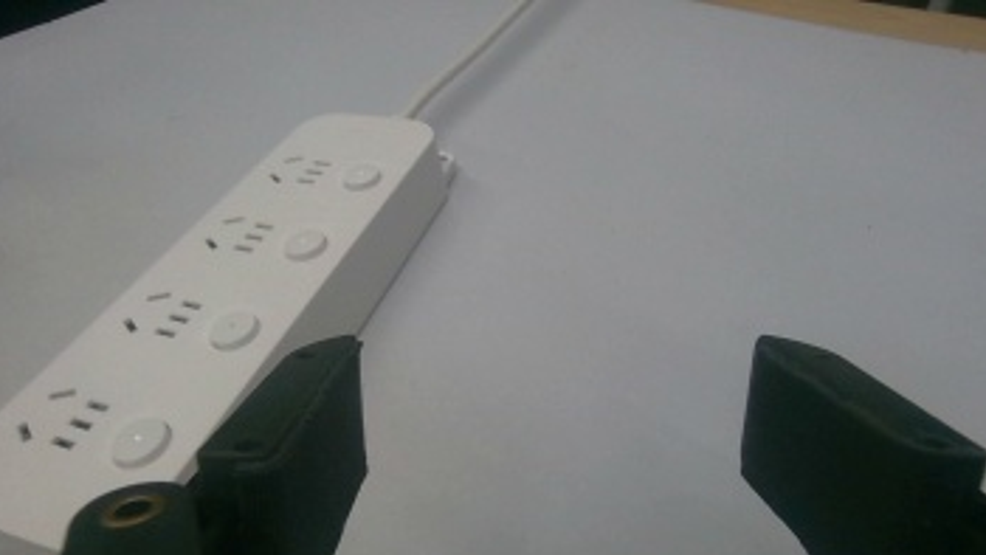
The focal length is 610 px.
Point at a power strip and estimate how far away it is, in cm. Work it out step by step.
Pixel: (269, 283)
Edge pixels: (9, 531), (430, 131)
Span in the image = √((430 - 9)² + (531 - 131)²) = 581 px
Physical span ≈ 19.7 cm
Distance from the camera = focal length × physical span / span in the image = 610 × 19.7 / 581 = 20.7 cm
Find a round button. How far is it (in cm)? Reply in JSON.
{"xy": [142, 443], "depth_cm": 16.1}
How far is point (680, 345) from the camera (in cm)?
20.9
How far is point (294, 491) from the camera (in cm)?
6.9
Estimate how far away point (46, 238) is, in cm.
29.0
